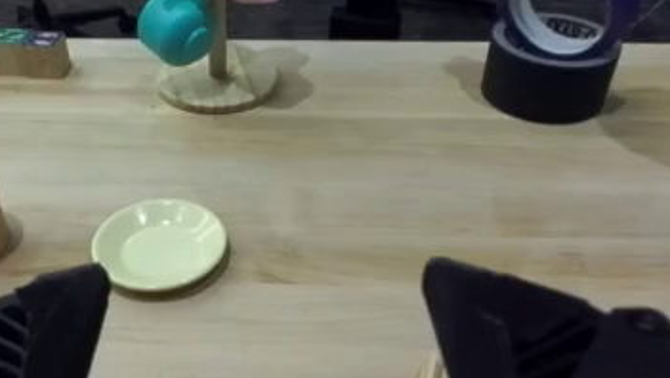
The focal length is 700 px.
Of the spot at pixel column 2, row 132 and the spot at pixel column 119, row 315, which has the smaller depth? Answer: the spot at pixel column 119, row 315
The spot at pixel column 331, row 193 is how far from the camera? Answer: It's roughly 46.8 cm from the lens.
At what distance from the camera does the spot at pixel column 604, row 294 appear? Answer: Roughly 40.6 cm.
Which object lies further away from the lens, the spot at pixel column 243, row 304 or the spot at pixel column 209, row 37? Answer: That would be the spot at pixel column 209, row 37.
